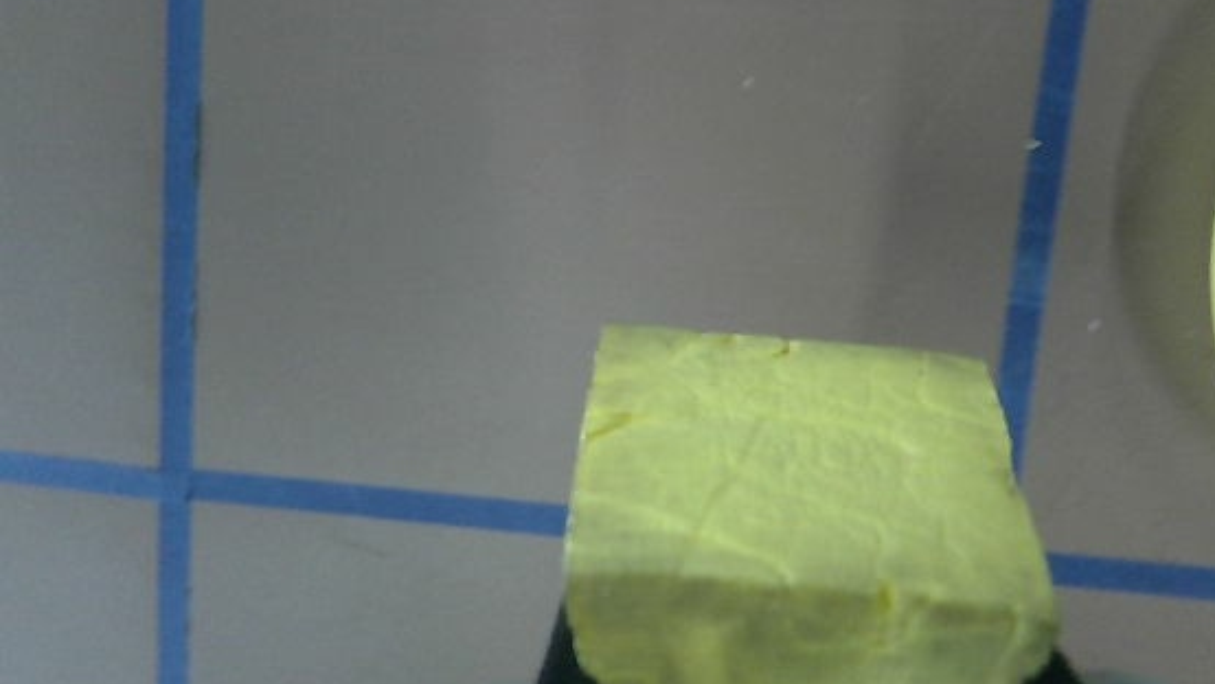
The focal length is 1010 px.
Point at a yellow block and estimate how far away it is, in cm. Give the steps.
Location: (805, 573)
Endpoints: (566, 549), (1040, 549)
Size in pixels = 1040 − 566 = 474 px
Physical size ≈ 5.6 cm
Distance from the camera = focal length × physical size ÷ size in pixels = 1010 × 5.6 ÷ 474 = 11.9 cm
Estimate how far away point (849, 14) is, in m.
0.27
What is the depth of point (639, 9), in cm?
27.5
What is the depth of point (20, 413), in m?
0.30
